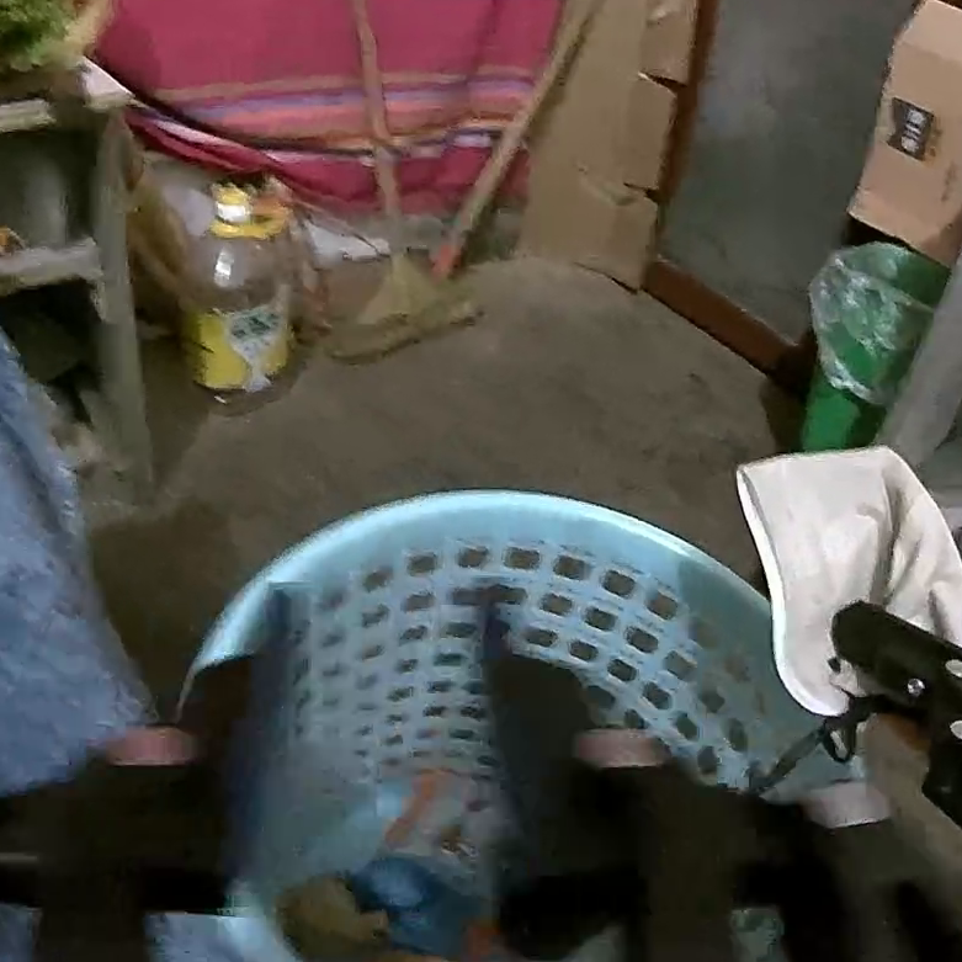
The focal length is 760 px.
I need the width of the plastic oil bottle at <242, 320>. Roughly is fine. 14 centimeters
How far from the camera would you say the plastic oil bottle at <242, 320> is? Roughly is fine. 109 centimeters
